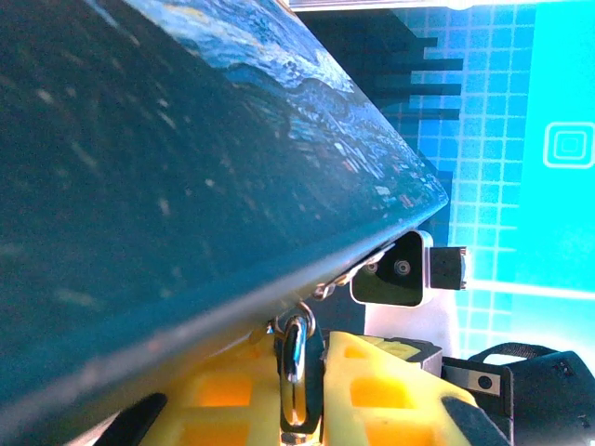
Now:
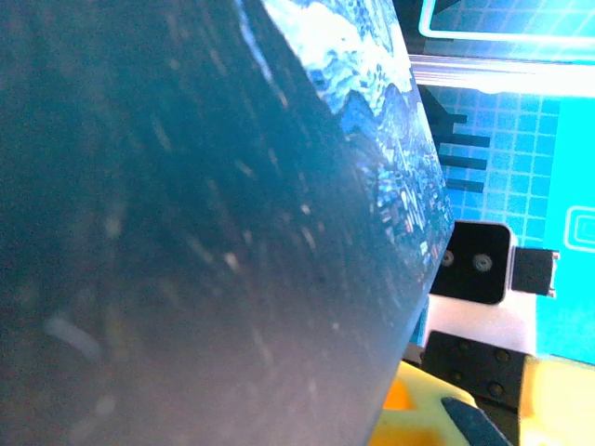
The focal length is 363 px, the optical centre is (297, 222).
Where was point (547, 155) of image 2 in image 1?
[523, 71]
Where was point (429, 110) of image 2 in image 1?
[397, 36]
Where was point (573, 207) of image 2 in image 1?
[552, 124]
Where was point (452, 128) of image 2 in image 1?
[422, 54]
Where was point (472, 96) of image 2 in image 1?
[442, 15]
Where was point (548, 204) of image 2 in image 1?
[527, 124]
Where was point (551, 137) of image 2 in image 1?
[527, 51]
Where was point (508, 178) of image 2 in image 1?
[484, 101]
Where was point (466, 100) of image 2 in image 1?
[435, 21]
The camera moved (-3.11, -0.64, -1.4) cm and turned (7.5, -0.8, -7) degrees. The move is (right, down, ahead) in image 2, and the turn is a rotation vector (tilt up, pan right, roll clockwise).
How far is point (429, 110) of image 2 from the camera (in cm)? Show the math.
In image 1: (397, 36)
Lens distortion: small
With the camera's turn undone = (397, 36) rotated by (-7.5, 0.8, 7) degrees = (415, 105)
Parallax in x = 415 − 429 = -14 px
Pixels from centre = 415 − 297 = 118 px
Depth = (focal length × move right − pixels from centre × move ahead) / parallax = (363 × (-3.11) − 118 × (-1.4)) / (-14) = (-1128.93 − (-165.2)) / (-14) = -963.73 / (-14) = 68.8 cm
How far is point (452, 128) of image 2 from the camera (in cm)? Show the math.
In image 1: (422, 54)
Lens distortion: small
With the camera's turn undone = (422, 54) rotated by (-7.5, 0.8, 7) degrees = (438, 124)
Parallax in x = 438 − 452 = -14 px
Pixels from centre = 438 − 297 = 141 px
Depth = (focal length × move right − pixels from centre × move ahead) / parallax = (363 × (-3.11) − 141 × (-1.4)) / (-14) = (-1128.93 − (-197.4)) / (-14) = -931.53 / (-14) = 66.5 cm
